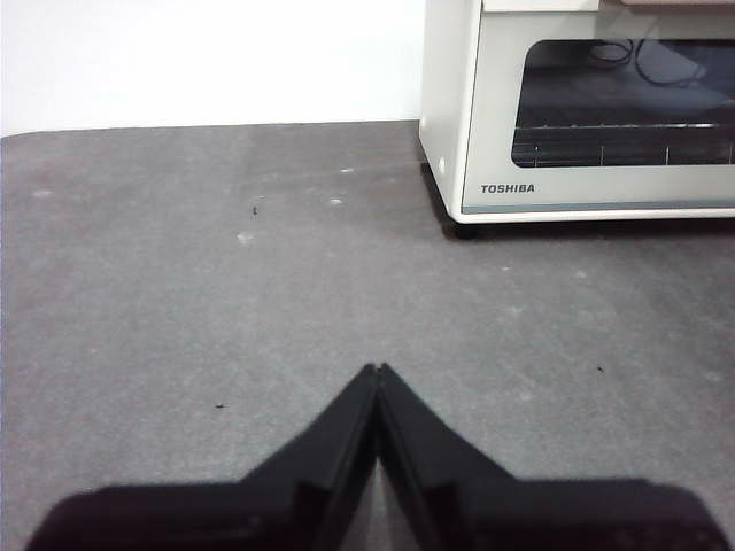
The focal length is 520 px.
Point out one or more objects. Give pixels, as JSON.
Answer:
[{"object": "oven", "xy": [596, 114]}]

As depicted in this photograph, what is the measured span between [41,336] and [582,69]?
38.7 cm

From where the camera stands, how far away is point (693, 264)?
0.40 metres

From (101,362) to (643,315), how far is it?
1.123ft

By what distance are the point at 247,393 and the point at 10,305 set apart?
19.0 centimetres

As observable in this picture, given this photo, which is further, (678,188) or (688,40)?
(678,188)

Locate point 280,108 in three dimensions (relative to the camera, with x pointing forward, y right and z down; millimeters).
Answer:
(689, -126, -221)

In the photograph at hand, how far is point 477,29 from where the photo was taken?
32.9 centimetres

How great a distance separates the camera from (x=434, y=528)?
0.07 metres

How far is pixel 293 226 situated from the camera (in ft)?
1.48

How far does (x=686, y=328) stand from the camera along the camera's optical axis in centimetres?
33.7

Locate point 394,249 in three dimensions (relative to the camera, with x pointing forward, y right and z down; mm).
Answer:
(419, 15, -21)

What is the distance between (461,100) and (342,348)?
0.614 feet

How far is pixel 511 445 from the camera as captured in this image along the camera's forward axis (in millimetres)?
259

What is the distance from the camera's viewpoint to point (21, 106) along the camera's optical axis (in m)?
0.65

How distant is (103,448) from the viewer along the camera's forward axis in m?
0.26

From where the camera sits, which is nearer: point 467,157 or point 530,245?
point 467,157

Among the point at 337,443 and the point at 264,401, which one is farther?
the point at 264,401
